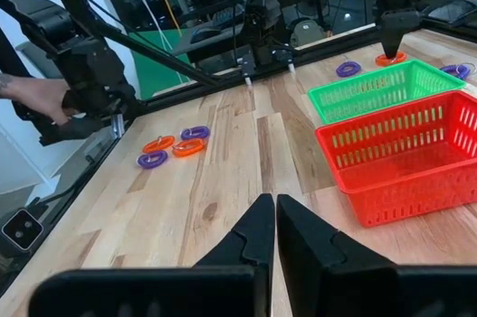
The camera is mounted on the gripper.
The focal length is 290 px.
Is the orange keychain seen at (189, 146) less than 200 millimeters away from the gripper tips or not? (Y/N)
N
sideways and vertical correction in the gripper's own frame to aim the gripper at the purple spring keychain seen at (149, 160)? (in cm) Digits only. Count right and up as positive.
(-18.3, -13.3)
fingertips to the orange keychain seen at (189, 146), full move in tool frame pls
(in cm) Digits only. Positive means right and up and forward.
(-11.3, -11.1, +39.2)
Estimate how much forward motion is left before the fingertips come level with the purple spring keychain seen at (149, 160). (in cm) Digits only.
38.4
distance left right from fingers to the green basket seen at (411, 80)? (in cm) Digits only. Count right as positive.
+21.1
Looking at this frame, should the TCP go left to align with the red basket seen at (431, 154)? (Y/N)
N
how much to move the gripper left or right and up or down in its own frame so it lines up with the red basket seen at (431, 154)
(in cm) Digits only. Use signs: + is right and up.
(+19.0, -5.5)
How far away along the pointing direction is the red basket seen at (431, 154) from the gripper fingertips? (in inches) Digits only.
8.0
